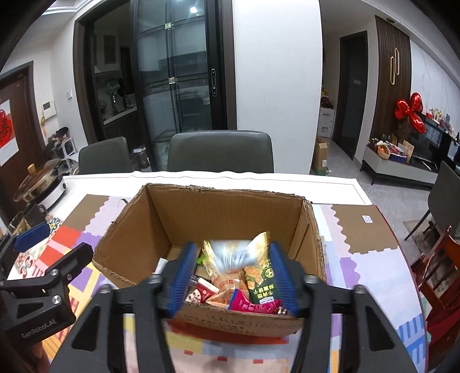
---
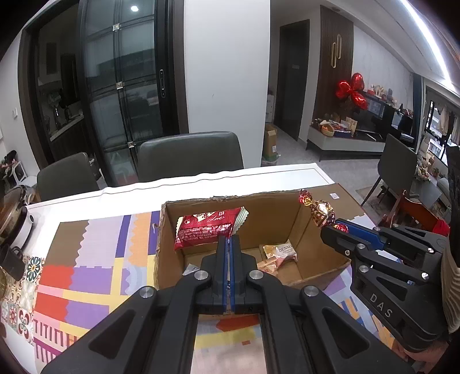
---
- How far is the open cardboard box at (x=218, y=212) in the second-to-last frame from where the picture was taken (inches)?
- About 9.9 inches from the camera.
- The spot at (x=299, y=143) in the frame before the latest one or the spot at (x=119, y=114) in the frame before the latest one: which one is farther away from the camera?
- That would be the spot at (x=119, y=114) in the frame before the latest one.
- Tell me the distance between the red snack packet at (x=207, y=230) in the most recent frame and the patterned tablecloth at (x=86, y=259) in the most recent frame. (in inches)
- It comes to 16.1 inches.
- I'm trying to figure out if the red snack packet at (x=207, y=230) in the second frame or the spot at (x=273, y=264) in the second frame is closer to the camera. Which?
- The red snack packet at (x=207, y=230) in the second frame, by the look of it.
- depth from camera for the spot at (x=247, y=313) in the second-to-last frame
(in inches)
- I'd say 4.2 inches.
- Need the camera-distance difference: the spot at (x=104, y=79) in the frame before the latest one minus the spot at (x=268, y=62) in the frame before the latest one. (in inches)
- The spot at (x=104, y=79) in the frame before the latest one sits 33.1 inches further back.
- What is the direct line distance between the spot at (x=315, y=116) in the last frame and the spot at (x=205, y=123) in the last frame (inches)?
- Best guess: 70.5 inches.
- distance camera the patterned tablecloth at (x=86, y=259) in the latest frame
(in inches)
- Approximately 12.4 inches.
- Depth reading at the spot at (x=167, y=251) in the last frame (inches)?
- Estimated at 8.7 inches.
